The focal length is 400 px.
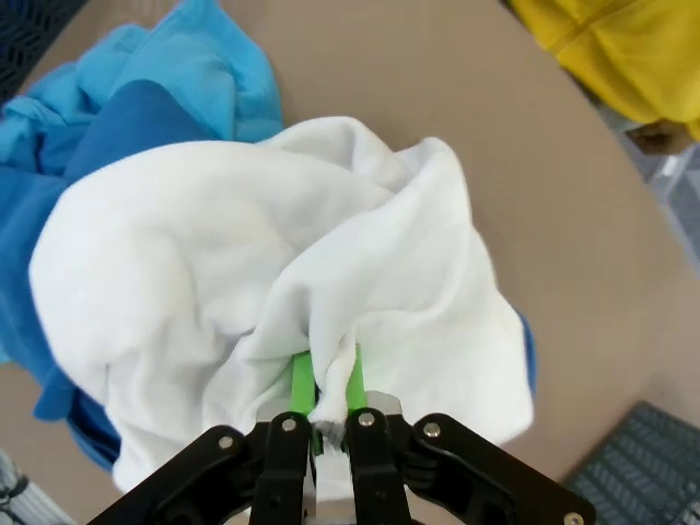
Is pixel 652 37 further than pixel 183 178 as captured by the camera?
Yes

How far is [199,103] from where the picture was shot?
167 millimetres

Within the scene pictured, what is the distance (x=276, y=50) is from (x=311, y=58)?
0.079 feet

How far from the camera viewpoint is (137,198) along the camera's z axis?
0.400 feet

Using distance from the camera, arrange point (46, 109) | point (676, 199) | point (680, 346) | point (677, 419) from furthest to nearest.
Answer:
point (676, 199) → point (680, 346) → point (677, 419) → point (46, 109)

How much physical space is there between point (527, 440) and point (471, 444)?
238 mm

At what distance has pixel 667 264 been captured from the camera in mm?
266

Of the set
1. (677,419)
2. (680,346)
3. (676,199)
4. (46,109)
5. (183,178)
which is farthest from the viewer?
(676,199)

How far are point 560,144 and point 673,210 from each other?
1.417 m

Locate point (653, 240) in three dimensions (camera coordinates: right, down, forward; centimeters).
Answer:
(25.2, -2.6, 26.1)

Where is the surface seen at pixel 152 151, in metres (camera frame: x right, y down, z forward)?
(-0.072, -0.043, 0.128)

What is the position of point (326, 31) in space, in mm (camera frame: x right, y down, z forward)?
(-16, -158, 228)

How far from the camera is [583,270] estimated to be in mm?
261

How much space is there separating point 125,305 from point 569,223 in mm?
274

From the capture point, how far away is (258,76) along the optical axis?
0.687 ft

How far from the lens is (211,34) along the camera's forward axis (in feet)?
0.649

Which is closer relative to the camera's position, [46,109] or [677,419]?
[46,109]

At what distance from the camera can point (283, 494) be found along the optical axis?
0.077 metres

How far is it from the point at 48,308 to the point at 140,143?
0.244 feet

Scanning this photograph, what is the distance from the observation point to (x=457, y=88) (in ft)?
0.781

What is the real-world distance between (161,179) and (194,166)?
0.041ft

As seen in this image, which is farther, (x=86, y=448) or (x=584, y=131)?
(x=584, y=131)

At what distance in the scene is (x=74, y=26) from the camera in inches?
8.43
